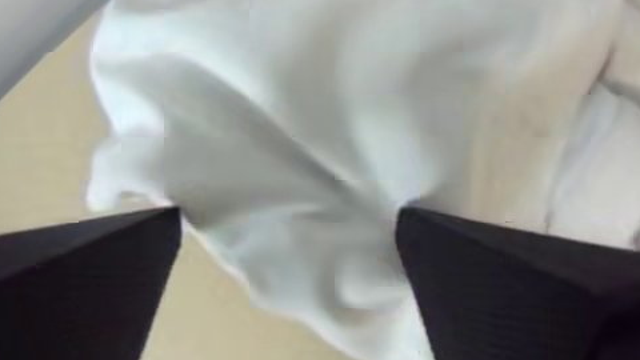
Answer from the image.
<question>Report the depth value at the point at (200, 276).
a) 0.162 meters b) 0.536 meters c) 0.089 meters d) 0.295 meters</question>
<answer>d)</answer>
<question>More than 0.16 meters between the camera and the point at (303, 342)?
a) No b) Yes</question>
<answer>b)</answer>
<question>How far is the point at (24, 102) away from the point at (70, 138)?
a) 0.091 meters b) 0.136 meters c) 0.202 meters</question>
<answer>a)</answer>
